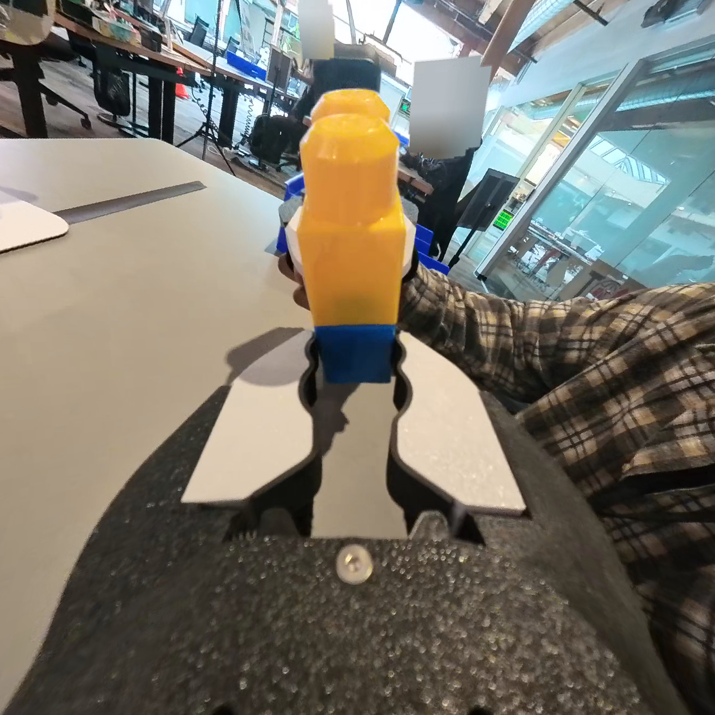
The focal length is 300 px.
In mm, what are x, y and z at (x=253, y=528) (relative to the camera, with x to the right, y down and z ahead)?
(-23, 37, 65)

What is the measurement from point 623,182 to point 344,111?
4.07 metres

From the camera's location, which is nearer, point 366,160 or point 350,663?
point 350,663

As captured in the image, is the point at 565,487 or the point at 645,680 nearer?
the point at 645,680

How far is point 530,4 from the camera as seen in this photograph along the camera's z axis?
2733 mm

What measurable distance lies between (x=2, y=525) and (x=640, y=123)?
4.57 meters

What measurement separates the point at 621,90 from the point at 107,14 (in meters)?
4.32

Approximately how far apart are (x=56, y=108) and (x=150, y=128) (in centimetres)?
64.2

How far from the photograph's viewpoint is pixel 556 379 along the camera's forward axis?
1.381 feet

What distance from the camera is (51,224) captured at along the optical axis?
30.8 cm

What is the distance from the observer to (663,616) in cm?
25.2

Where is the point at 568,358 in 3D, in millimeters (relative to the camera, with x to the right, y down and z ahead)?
(283, 2, 402)

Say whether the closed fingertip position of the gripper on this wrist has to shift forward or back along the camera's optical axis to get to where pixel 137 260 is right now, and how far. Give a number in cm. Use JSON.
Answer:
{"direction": "forward", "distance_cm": 18.8}

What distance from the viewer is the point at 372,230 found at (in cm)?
8.6

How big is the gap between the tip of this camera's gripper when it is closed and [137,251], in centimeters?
33.9

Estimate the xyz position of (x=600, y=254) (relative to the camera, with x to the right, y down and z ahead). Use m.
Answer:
(2.292, -0.971, 2.830)

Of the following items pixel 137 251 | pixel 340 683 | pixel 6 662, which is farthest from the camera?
pixel 137 251

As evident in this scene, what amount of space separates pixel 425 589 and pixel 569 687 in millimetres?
20

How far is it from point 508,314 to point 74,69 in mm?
5340

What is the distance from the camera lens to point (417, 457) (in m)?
0.07

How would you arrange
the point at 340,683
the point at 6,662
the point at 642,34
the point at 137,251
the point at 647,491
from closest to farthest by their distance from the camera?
the point at 340,683, the point at 6,662, the point at 647,491, the point at 137,251, the point at 642,34

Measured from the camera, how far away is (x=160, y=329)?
276 millimetres

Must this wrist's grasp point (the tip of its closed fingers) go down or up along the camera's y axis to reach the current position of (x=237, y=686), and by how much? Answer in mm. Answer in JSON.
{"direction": "down", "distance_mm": 51}

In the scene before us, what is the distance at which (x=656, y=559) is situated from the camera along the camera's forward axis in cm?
27.4

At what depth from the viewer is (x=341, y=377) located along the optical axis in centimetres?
13.7

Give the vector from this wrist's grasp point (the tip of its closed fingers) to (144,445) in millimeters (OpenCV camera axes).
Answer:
(-140, 68, 55)

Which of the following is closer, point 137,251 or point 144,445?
point 144,445
